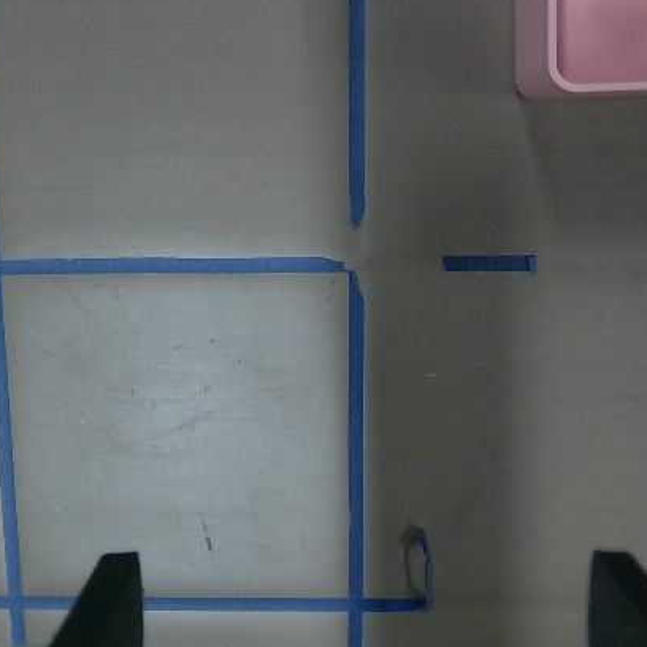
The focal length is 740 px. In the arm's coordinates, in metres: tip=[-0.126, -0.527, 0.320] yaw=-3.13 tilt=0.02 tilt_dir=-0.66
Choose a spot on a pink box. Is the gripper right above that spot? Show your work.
Pink box: at (603, 27)
Going straight down, the gripper lands at: (344, 336)
Error right in the image ≈ 0.162 m
Error up in the image ≈ 0.192 m
Image right, in the arm's axes = (cos(yaw), sin(yaw)) = (cos(-3.13), sin(-3.13)) = (-1.000, -0.012)
Image up, in the arm's axes = (-sin(yaw), cos(yaw)) = (0.012, -1.000)
Move = error right × image right + error up × image up = 0.162 × (-1.000, -0.012) + 0.192 × (0.012, -1.000) = (-0.160, -0.194) m
Target = tip + move = (-0.126, -0.527) + (-0.160, -0.194) = (-0.286, -0.721) m
Distance to move = √((-0.160)² + (-0.194)²) = 0.251 m
Lined up (within 0.02 m)? 0.251 ≥ 0.02, so no
